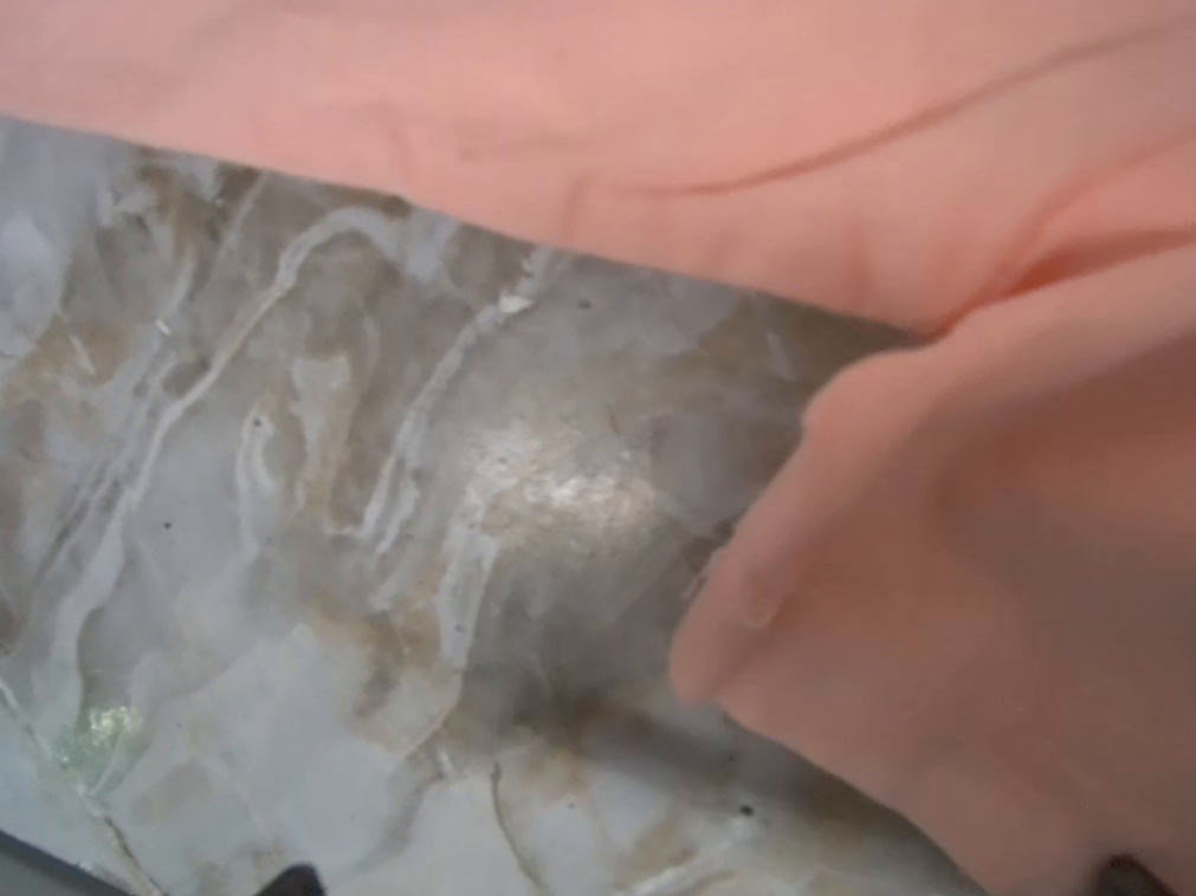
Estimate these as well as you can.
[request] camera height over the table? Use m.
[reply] 0.088 m
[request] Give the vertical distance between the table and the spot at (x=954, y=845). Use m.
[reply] 0.000 m
